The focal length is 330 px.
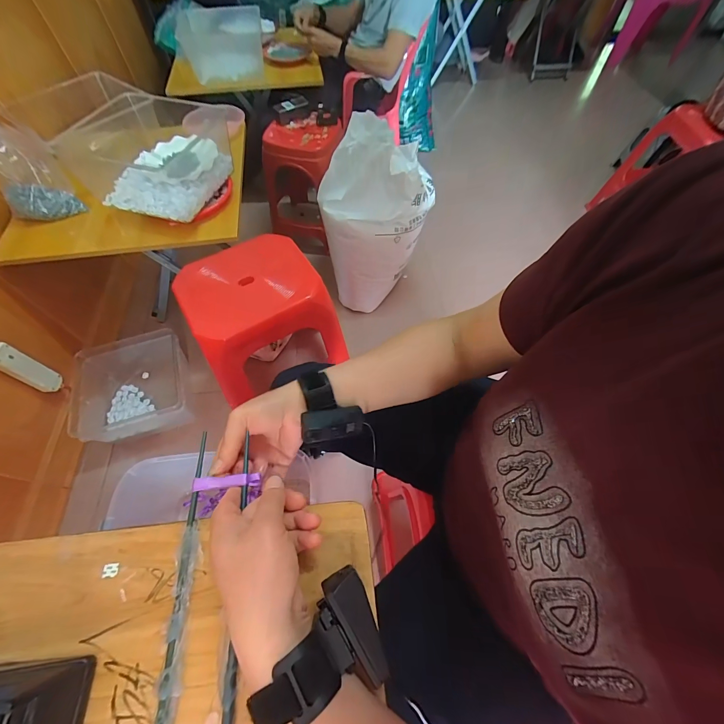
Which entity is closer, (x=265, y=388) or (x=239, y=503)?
(x=239, y=503)

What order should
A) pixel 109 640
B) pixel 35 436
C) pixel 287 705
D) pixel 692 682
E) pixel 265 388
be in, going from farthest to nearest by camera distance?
pixel 265 388
pixel 35 436
pixel 109 640
pixel 287 705
pixel 692 682

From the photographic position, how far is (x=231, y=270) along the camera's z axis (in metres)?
0.778

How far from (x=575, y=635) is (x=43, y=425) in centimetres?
125.6

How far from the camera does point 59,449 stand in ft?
3.164

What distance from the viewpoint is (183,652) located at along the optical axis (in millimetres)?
262

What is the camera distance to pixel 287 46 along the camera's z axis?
58.87 inches

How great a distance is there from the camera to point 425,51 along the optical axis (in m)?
1.511

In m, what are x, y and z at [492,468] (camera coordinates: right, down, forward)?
(0.111, 0.091, 0.282)

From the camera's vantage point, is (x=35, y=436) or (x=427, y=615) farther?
(x=35, y=436)

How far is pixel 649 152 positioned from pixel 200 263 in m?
2.051

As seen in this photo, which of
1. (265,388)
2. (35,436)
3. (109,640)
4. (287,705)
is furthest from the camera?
(265,388)

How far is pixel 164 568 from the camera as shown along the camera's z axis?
0.965 feet

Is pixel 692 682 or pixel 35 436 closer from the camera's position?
pixel 692 682

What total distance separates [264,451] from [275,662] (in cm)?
21.6

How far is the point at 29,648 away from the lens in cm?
26.5

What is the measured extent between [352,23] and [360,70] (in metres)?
0.398

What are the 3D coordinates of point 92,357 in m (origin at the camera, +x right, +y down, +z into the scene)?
(-0.888, -0.014, 1.094)

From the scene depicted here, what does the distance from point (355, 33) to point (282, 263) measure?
1.458 metres

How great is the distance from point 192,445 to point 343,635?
3.326 ft

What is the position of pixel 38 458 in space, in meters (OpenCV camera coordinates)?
(-0.880, 0.262, 0.901)

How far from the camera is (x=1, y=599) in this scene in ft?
0.922

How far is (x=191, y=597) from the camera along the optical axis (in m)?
0.282
